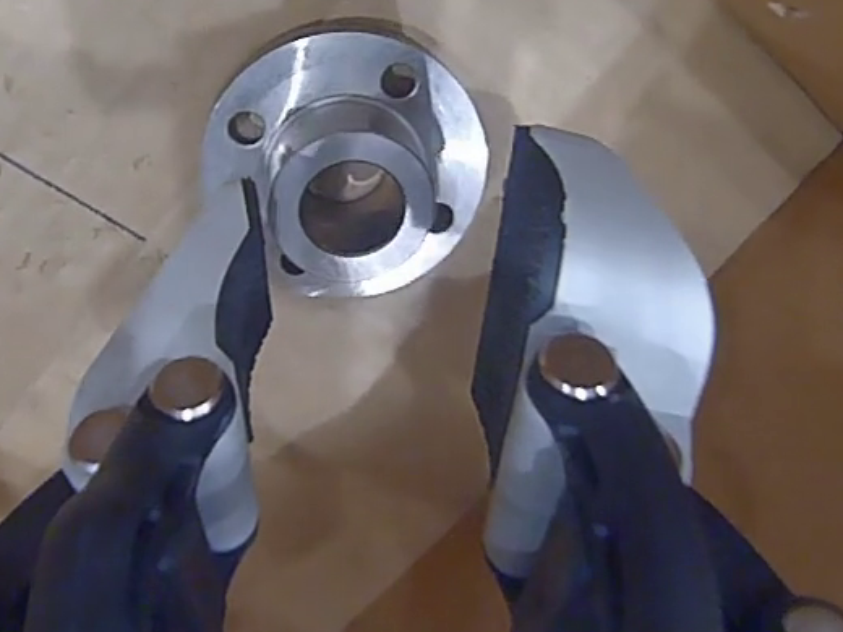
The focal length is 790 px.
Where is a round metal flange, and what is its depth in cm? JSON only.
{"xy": [360, 141], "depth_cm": 13.7}
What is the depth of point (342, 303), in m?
0.174
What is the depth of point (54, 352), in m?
0.169
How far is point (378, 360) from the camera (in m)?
0.182
